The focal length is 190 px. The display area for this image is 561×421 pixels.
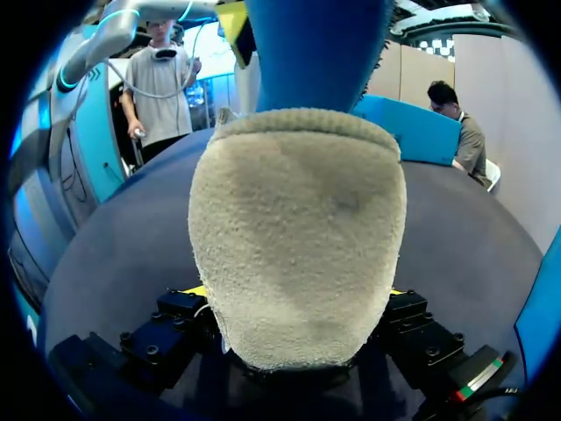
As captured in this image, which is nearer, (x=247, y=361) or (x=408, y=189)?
(x=247, y=361)

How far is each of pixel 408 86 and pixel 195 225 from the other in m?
2.721

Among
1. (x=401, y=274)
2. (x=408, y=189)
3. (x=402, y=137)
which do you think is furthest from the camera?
(x=402, y=137)

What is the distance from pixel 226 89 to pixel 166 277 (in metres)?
2.081

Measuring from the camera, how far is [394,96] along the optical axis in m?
1.717

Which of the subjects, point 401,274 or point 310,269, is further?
point 401,274

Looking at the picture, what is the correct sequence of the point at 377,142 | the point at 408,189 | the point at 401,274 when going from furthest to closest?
1. the point at 408,189
2. the point at 401,274
3. the point at 377,142

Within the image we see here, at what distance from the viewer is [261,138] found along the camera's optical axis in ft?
0.144

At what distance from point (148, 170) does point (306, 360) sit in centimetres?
53.6

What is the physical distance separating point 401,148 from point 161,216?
0.485 metres

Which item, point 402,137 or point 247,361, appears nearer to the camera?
point 247,361

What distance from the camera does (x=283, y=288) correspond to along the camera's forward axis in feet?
0.169

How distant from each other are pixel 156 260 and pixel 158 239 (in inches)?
1.45

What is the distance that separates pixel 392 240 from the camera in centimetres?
5.1

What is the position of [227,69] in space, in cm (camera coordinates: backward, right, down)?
(-126.3, -62.2, -138.6)

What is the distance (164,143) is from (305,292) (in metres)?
0.961

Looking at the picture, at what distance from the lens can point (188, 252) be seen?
0.162 meters

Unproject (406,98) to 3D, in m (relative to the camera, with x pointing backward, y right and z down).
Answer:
(-1.701, 1.466, -1.518)

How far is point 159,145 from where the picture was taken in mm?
671

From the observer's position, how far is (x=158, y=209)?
0.735ft

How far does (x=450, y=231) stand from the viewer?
175mm

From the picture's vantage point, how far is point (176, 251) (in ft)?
0.528

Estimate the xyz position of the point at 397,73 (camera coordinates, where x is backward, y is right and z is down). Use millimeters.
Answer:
(-1521, 1316, -1797)
